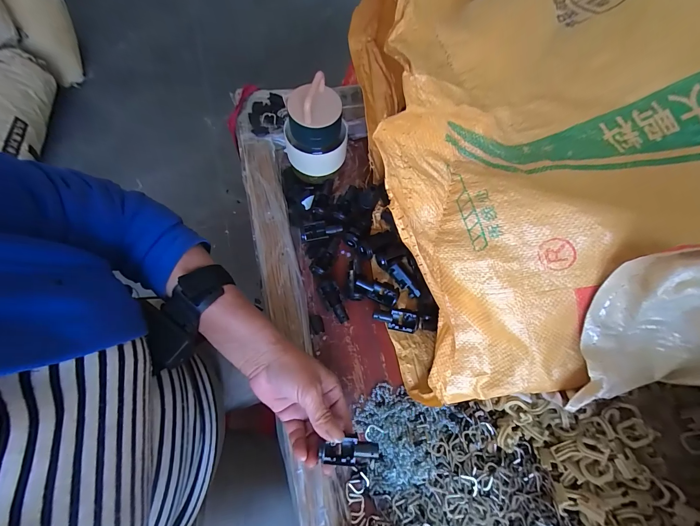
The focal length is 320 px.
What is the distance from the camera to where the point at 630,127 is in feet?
1.006

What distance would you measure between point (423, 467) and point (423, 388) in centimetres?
7.6

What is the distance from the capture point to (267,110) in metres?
0.454

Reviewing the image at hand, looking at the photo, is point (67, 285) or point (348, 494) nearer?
point (67, 285)

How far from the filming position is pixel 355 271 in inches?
15.09

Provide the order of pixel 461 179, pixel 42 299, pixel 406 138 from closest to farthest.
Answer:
pixel 42 299 → pixel 406 138 → pixel 461 179

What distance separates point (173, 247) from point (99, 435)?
16.0 cm

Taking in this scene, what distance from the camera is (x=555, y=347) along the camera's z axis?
0.284 metres

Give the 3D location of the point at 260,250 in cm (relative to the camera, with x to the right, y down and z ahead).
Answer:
(-11.1, -1.6, 39.3)

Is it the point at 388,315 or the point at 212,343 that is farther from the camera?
the point at 388,315

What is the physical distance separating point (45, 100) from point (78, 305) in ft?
5.184

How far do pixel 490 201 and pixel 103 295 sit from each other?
0.314m

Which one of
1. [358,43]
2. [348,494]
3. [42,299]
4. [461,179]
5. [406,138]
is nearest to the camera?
[42,299]

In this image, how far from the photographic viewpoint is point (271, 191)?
41.4 cm

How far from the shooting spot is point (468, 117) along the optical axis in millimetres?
279

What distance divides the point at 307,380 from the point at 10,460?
0.182 metres

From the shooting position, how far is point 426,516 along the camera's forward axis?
1.011 ft

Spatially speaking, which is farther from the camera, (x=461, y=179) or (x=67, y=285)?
(x=461, y=179)

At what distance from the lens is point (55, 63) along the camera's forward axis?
1.341 metres

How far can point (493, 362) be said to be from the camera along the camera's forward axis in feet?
1.026

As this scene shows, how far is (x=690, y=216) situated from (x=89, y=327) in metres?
0.465

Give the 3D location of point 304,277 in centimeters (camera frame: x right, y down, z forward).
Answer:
(-5.7, 1.9, 39.6)

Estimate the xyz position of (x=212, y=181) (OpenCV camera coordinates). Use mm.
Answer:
(-557, -331, 1283)
